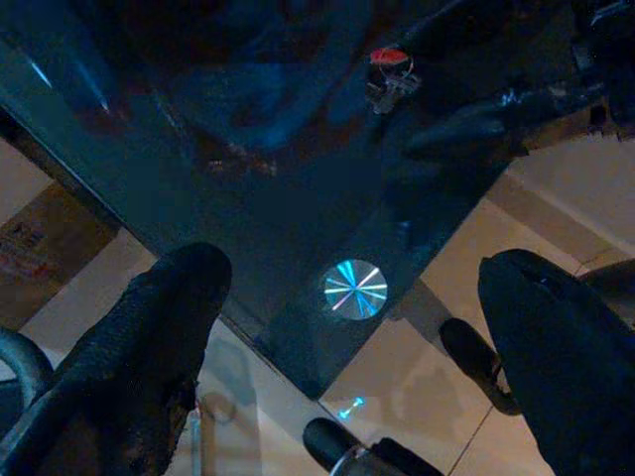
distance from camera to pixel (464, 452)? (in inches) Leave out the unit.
26.6

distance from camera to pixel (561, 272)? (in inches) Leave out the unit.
3.2

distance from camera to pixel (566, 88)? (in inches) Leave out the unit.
5.8

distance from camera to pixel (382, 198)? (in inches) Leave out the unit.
8.6

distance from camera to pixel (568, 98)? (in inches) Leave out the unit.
5.8

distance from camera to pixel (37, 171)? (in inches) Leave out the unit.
24.4

